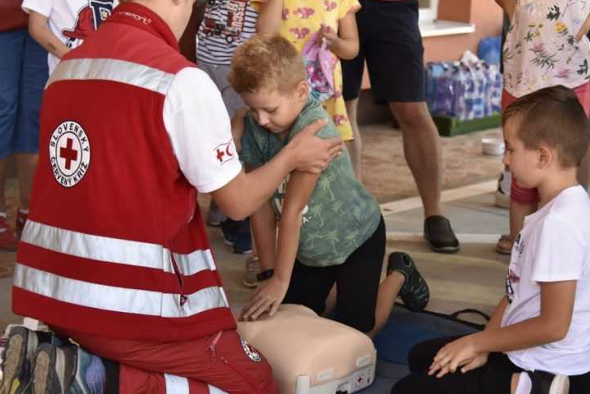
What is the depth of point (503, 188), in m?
4.934
